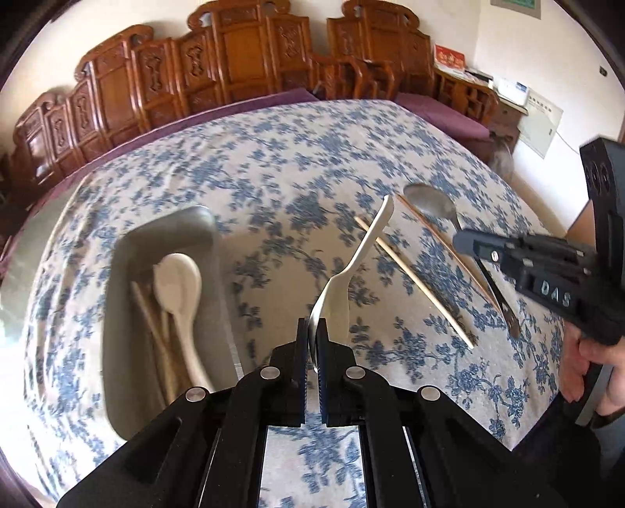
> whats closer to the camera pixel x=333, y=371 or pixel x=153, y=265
pixel x=333, y=371
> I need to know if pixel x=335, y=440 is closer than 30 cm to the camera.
Yep
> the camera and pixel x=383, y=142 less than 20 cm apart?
Nope
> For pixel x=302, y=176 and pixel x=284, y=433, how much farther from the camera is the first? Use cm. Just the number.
18.2
